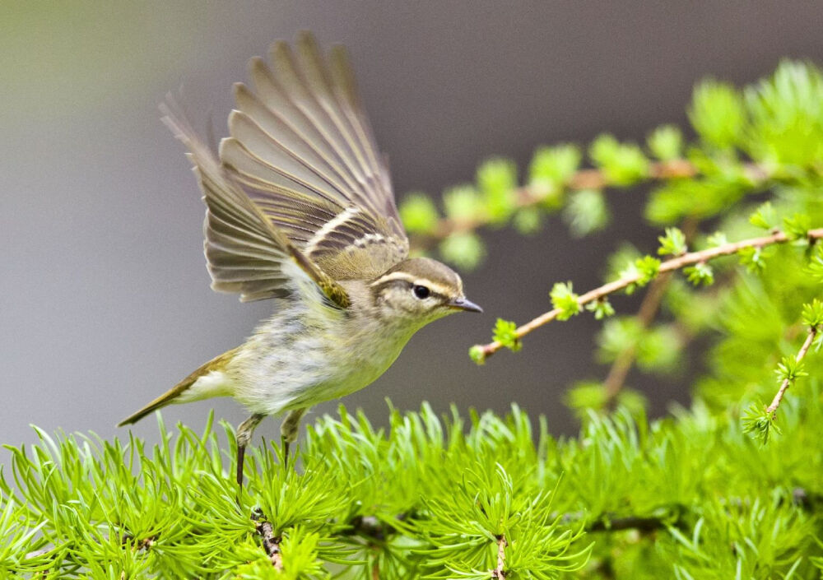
Prompt: How far from the camera would you say the surface at (388, 302) is?
Options: 0.59 metres | 0.08 metres | 0.16 metres | 0.30 metres
Response: 0.30 metres

Prompt: camera to the bird distance pls
Options: 0.65 metres | 0.31 metres | 0.45 metres
Response: 0.31 metres

Prompt: What's the z-distance of the surface at (690, 187) from the camera?
Options: 0.63 metres | 0.31 metres | 0.07 metres | 0.15 metres
Response: 0.31 metres

Prompt: What is the distance between the camera and the surface at (369, 198)?
Options: 0.57 metres | 0.11 metres | 0.33 metres | 0.19 metres
Response: 0.33 metres

Prompt: Report the depth value at the surface at (306, 376).
Options: 0.09 metres | 0.29 metres | 0.13 metres | 0.20 metres
Response: 0.29 metres

Prompt: So how far is the surface at (306, 376) from the bird at (303, 243)?
Options: 0.04 metres | 0.06 metres | 0.20 metres | 0.11 metres
Response: 0.04 metres

